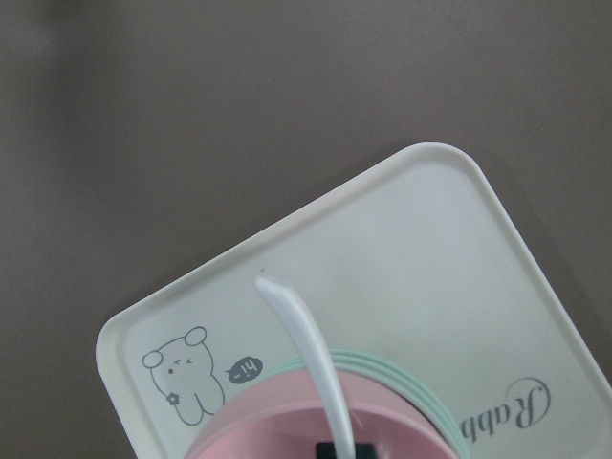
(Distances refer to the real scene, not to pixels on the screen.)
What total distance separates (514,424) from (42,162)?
0.398 meters

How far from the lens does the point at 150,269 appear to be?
337 mm

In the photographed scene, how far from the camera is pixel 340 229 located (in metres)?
0.297

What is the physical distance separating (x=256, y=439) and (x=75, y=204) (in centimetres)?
24.6

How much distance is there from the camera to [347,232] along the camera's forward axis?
0.296 meters

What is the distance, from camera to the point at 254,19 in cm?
31.5

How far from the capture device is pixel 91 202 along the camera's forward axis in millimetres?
352

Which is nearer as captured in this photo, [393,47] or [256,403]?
[256,403]

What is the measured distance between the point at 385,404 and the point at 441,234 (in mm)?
119

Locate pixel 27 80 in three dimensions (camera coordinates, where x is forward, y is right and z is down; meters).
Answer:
(0.369, -0.234, -0.123)

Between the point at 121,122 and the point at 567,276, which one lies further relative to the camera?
the point at 121,122

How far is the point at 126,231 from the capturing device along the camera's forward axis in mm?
343

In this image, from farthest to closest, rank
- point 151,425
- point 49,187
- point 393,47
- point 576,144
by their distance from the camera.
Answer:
point 49,187 > point 151,425 > point 393,47 > point 576,144

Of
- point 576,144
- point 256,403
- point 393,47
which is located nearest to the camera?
point 256,403

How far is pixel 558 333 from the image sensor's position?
262 mm

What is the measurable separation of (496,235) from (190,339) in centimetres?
22.4

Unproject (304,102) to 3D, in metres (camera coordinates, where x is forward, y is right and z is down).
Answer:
(0.305, -0.002, -0.086)

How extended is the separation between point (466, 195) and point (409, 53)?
0.099 m

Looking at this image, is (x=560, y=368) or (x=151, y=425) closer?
(x=560, y=368)

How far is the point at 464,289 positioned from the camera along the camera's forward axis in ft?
0.907

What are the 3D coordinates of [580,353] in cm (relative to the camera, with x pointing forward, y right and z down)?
(25.9, 16.1, 7.4)

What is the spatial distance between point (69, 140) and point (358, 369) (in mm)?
287

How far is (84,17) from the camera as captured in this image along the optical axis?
0.354 meters
